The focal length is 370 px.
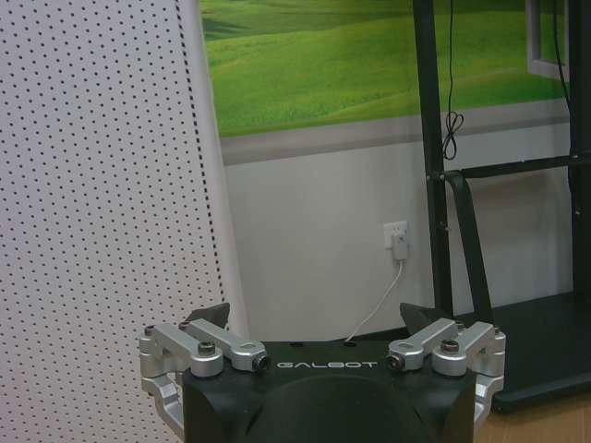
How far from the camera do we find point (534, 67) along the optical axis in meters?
1.195

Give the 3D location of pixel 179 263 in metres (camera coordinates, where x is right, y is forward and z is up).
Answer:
(-0.197, 0.608, -0.061)

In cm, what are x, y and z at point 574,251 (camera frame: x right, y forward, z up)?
(93.0, 120.5, -8.2)

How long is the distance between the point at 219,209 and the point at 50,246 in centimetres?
27.2

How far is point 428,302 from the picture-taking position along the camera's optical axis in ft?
4.129

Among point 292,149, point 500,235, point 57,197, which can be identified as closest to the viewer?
point 57,197

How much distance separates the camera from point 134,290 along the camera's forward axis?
603 mm

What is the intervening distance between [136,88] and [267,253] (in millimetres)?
687

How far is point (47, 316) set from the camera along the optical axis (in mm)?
588

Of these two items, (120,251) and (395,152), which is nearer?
(120,251)

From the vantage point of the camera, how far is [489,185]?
4.029ft

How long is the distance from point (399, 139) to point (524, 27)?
1.825 ft

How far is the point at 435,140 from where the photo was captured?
1.040 metres

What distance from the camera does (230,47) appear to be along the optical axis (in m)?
1.060

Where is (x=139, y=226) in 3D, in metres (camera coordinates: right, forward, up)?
(-0.256, 0.591, 0.001)

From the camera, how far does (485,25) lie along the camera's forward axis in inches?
45.42

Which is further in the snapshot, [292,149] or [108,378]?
[292,149]

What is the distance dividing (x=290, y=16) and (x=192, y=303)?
896 millimetres

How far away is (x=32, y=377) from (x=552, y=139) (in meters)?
1.570

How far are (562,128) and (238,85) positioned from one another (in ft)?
3.630

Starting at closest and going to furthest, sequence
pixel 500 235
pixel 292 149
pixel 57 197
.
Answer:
1. pixel 57 197
2. pixel 292 149
3. pixel 500 235

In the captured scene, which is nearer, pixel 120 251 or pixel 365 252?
pixel 120 251

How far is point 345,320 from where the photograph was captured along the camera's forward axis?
1226 millimetres
